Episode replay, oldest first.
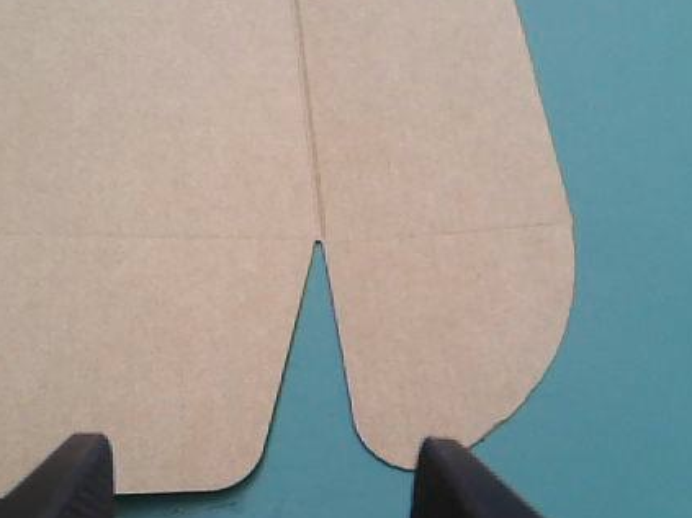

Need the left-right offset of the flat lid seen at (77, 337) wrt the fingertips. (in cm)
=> Left: 7 cm.
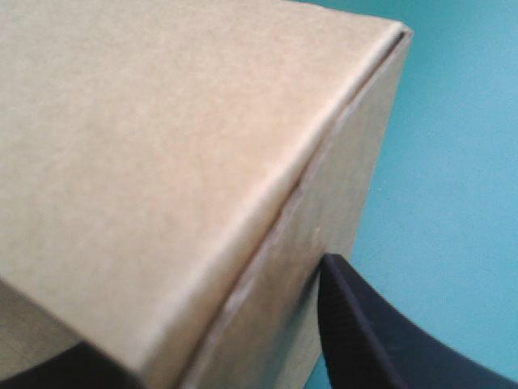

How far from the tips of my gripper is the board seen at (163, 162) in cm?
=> Roughly 7 cm.
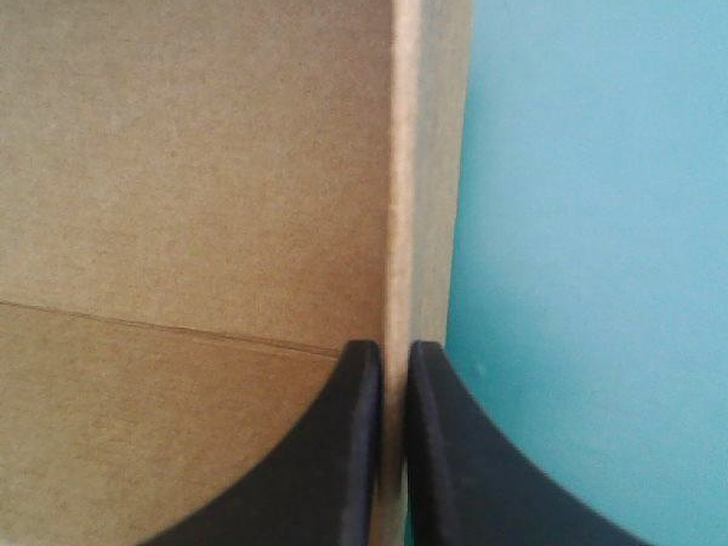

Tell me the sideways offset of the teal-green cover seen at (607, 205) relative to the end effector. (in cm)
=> Right: 9 cm.
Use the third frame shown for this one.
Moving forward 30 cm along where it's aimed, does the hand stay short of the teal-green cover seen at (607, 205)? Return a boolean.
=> False
